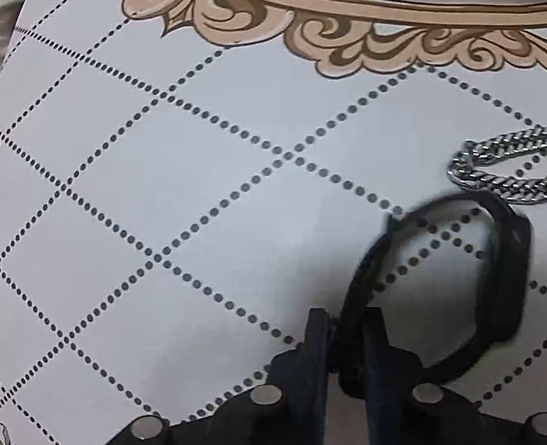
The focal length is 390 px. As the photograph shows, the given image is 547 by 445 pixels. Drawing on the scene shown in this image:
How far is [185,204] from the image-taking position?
0.146m

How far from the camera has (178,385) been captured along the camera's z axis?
0.451 feet

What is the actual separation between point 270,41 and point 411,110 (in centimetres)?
6.5

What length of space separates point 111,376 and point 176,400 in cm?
3.1

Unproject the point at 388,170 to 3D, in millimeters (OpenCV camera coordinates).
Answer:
(40, -18, 132)

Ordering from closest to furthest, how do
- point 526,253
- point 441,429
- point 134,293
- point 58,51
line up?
point 441,429, point 526,253, point 134,293, point 58,51

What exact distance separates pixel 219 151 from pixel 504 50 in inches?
4.88

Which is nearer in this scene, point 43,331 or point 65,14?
point 43,331

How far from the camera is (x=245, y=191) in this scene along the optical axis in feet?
0.465

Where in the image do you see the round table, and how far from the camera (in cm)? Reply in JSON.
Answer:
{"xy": [149, 200], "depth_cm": 15.0}

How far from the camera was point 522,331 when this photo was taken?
0.114m

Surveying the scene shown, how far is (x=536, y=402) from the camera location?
4.26 inches

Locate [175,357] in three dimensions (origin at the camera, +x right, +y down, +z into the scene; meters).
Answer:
(-0.039, 0.051, 0.139)

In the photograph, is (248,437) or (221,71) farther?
(221,71)

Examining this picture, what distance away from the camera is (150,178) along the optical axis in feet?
0.496

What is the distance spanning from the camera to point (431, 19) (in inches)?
5.36

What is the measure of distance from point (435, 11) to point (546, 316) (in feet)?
0.434

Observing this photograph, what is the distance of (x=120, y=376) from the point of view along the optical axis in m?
0.143

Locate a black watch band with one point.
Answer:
[509, 268]
